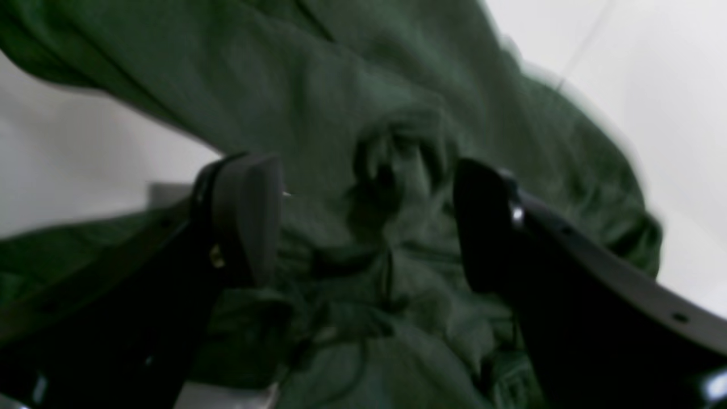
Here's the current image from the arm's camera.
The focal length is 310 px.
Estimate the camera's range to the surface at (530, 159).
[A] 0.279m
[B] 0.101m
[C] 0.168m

[C] 0.168m

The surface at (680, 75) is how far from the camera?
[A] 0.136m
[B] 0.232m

[B] 0.232m

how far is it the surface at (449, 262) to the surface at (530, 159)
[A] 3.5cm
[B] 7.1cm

[B] 7.1cm

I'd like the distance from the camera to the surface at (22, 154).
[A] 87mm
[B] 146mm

[B] 146mm

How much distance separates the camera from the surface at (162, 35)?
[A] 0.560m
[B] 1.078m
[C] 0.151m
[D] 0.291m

[C] 0.151m

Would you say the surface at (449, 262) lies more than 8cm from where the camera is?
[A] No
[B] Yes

[B] Yes

